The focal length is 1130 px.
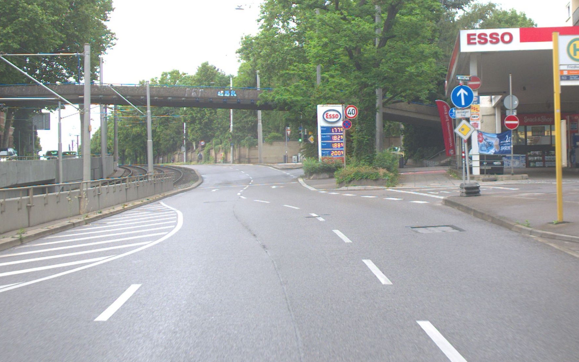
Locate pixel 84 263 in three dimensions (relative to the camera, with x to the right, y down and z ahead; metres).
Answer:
(-3.00, 1.20, 16.49)

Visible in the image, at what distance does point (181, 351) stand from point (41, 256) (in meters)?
9.04

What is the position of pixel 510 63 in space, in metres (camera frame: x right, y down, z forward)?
(10.64, -5.65, 54.22)

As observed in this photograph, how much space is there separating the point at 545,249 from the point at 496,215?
5.75 metres

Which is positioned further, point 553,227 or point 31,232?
point 31,232

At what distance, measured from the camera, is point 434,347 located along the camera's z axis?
363 inches

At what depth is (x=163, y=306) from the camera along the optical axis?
11.6m

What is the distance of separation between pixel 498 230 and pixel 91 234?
26.6 feet

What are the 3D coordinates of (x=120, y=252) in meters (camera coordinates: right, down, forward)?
(-2.75, 1.16, 18.31)

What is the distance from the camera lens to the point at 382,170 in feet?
150

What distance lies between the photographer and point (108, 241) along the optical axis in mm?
20670

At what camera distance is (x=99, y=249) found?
18974 millimetres

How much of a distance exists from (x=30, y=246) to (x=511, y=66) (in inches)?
1583

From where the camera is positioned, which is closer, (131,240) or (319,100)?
(131,240)

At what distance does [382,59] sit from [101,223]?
2544cm

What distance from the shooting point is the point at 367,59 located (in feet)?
158

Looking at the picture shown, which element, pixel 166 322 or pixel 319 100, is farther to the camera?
pixel 319 100

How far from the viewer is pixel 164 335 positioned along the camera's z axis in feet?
31.7

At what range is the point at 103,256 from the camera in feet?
57.3

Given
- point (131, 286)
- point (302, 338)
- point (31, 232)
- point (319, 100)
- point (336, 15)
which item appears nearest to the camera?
point (302, 338)

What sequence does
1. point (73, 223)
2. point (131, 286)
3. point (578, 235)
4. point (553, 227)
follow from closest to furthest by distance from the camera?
point (131, 286)
point (578, 235)
point (553, 227)
point (73, 223)

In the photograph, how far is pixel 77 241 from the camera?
67.5 ft

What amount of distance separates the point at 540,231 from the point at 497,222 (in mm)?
2731
